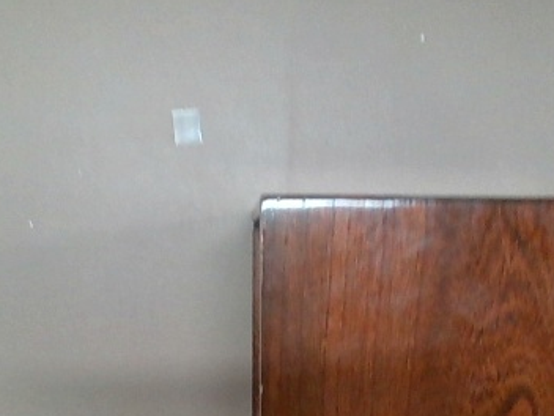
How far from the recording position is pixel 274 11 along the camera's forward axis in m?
0.571

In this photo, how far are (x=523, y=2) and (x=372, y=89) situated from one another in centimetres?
15.9

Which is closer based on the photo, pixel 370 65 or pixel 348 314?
pixel 348 314

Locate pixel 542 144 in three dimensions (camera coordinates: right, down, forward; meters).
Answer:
(0.244, -0.057, 0.583)

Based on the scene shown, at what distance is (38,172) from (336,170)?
0.269 m

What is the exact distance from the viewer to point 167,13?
0.563 m

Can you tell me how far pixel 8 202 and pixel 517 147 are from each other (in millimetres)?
467

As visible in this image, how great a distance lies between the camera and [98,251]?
54.7 cm

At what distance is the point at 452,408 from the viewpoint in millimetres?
355

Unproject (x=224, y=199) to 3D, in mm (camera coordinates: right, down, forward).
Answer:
(-48, -7, 559)

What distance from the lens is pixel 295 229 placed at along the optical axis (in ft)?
1.153

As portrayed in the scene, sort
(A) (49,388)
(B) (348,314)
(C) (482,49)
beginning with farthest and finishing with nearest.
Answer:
1. (C) (482,49)
2. (A) (49,388)
3. (B) (348,314)

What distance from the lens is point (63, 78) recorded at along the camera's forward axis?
1.812 ft

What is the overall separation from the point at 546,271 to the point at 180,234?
1.025 feet

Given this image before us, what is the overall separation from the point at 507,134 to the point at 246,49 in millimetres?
252

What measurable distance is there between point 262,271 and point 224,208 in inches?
8.52

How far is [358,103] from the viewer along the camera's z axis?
0.573 meters

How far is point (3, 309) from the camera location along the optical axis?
53.7 cm

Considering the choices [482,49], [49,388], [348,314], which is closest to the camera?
[348,314]

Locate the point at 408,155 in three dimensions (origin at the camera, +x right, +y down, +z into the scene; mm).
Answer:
(120, -47, 574)

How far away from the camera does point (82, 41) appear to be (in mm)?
555

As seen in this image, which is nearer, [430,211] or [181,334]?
[430,211]
